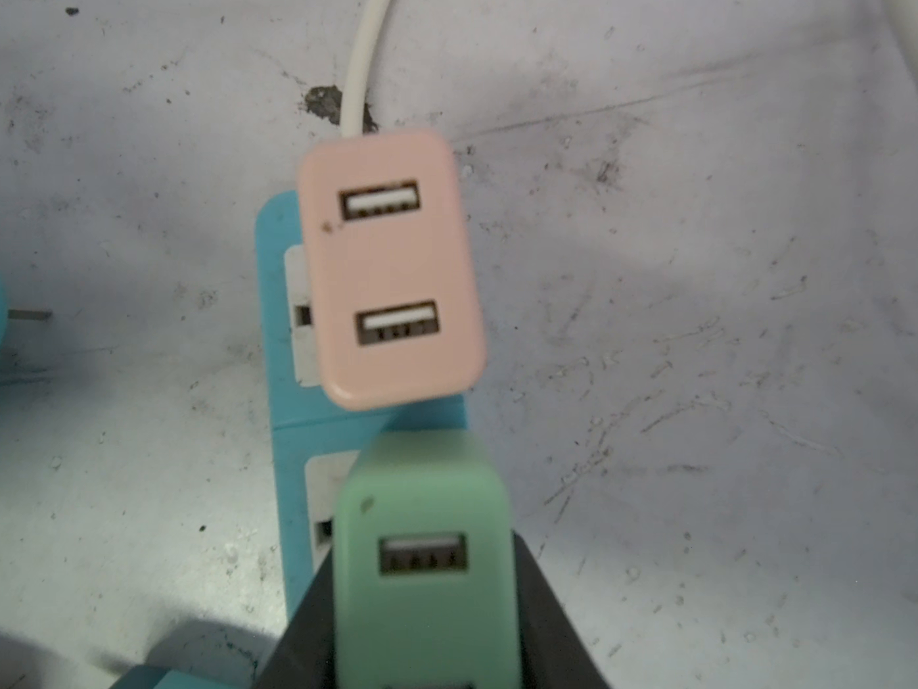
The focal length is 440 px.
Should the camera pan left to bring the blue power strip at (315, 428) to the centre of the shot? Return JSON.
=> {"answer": "yes"}
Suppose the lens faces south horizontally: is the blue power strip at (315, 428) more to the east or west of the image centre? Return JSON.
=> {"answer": "east"}
